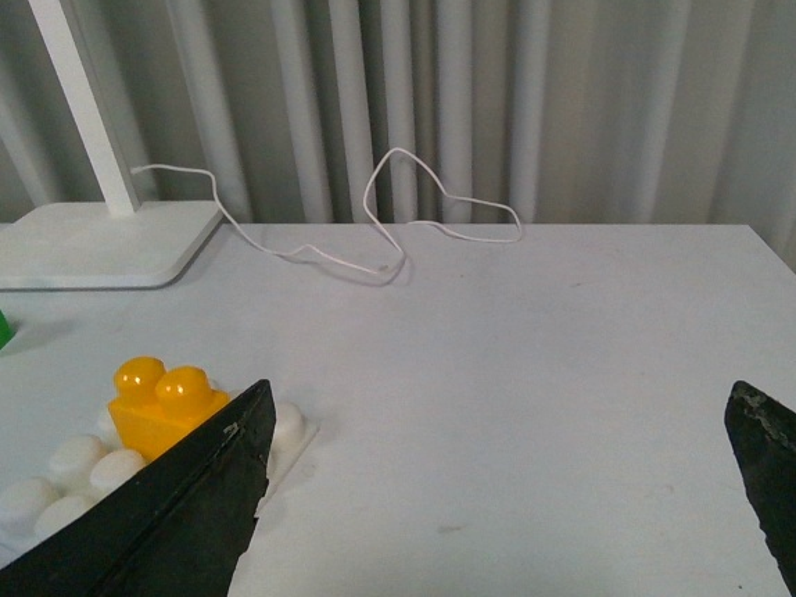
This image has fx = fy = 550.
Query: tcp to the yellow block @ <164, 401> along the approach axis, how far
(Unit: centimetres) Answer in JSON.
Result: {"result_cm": 13.5}
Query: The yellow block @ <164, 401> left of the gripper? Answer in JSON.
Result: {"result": true}
